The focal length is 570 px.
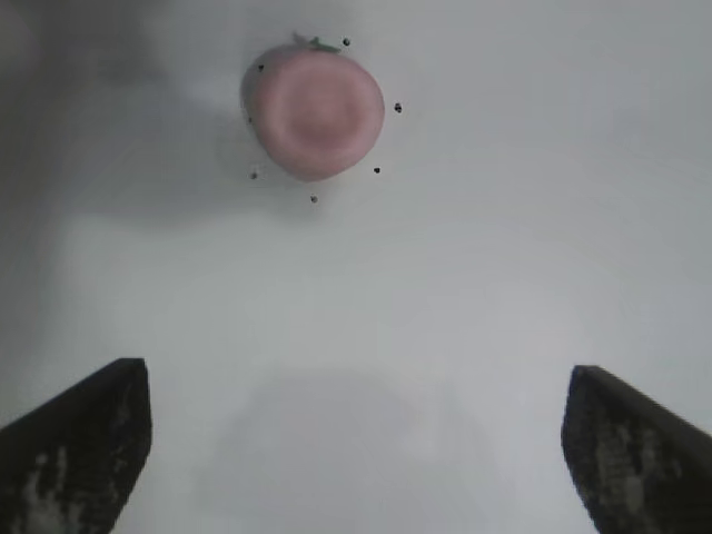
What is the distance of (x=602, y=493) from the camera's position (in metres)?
0.107

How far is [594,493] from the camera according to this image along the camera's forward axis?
4.31 inches

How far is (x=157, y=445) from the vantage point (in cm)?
28.0

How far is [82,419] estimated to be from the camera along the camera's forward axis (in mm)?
93

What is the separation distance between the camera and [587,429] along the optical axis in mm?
112

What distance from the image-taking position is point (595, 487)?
0.109 m

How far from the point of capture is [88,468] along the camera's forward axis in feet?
0.314

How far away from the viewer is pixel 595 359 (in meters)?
0.275

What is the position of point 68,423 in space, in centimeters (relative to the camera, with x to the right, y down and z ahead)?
(-4.5, 2.6, 8.9)

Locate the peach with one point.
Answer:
(314,111)

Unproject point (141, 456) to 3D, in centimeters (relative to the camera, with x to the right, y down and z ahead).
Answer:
(-4.4, 4.1, 11.6)
